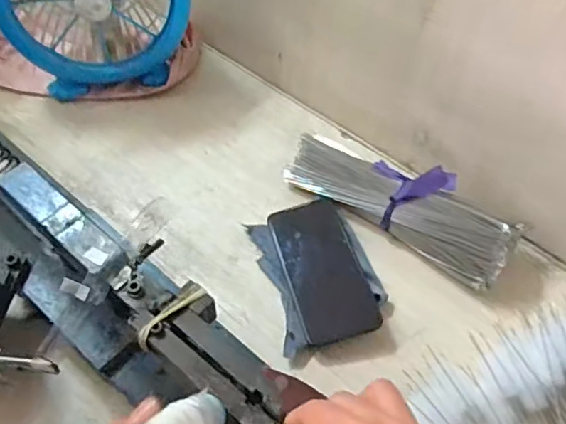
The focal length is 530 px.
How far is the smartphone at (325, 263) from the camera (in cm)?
55.2
